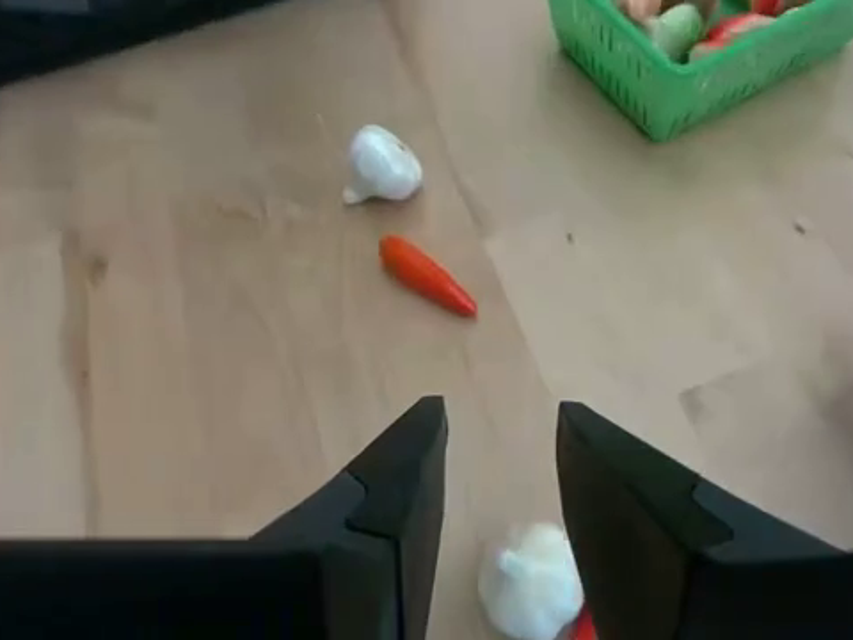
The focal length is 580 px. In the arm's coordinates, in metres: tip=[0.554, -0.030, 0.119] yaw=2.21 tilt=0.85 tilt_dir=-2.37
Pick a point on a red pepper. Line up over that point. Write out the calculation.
Red pepper: at (427, 276)
Where the gripper would land: (528, 520)
Error right in the picture ≈ -0.037 m
Error up in the picture ≈ 0.099 m
Picture right, in the arm's axes = (cos(yaw), sin(yaw)) = (cos(2.21), sin(2.21)) = (-0.597, 0.803)
Picture up, in the arm's axes = (-sin(yaw), cos(yaw)) = (-0.803, -0.597)
Move = error right × picture right + error up × picture up = -0.037 × (-0.597, 0.803) + 0.099 × (-0.803, -0.597) = (-0.057, -0.089) m
Target = tip + move = (0.554, -0.030) + (-0.057, -0.089) = (0.497, -0.119) m
Distance to move = √((-0.057)² + (-0.089)²) = 0.106 m
Already lined up (within 0.02 m)? 0.106 ≥ 0.02, so no
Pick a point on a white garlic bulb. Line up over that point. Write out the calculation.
White garlic bulb: at (382, 164)
Where the gripper would land: (528, 520)
Error right in the picture ≈ -0.055 m
Error up in the picture ≈ 0.148 m
Picture right, in the arm's axes = (cos(yaw), sin(yaw)) = (cos(2.21), sin(2.21)) = (-0.597, 0.803)
Picture up, in the arm's axes = (-sin(yaw), cos(yaw)) = (-0.803, -0.597)
Move = error right × picture right + error up × picture up = -0.055 × (-0.597, 0.803) + 0.148 × (-0.803, -0.597) = (-0.086, -0.133) m
Target = tip + move = (0.554, -0.030) + (-0.086, -0.133) = (0.468, -0.163) m
Distance to move = √((-0.086)² + (-0.133)²) = 0.158 m
Already lined up (within 0.02 m)? 0.158 ≥ 0.02, so no
